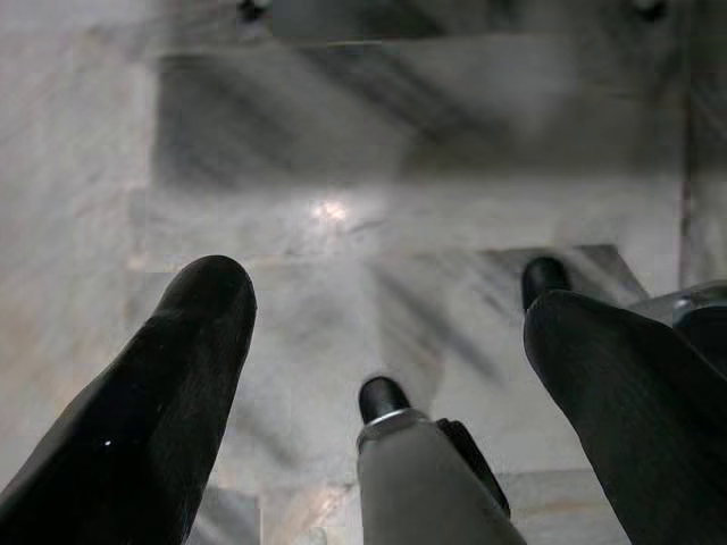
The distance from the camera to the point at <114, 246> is 66 centimetres.
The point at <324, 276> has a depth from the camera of 65 centimetres.
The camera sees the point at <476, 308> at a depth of 65 centimetres.
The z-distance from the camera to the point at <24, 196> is 66 centimetres.
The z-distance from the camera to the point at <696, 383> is 6 centimetres.
